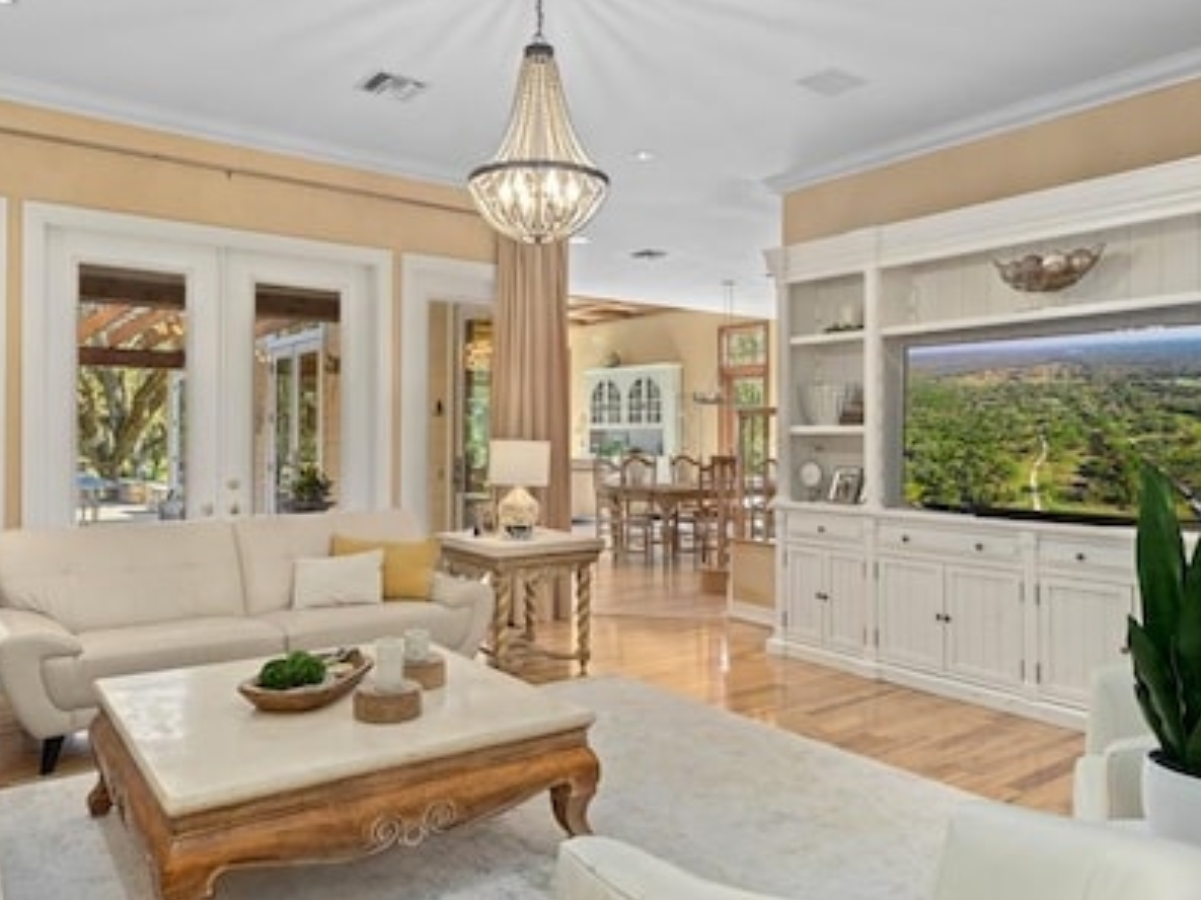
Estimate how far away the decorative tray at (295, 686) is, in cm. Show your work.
Edge pixels: (236, 689), (371, 667)
True span ≈ 39.5 cm
Span in the image = √((371 − 236)² + (689 − 667)²) = 137 px
Focal length ≈ 940 px
Depth = focal length × true span / span in the image = 940 × 39.5 / 137 = 271.0 cm
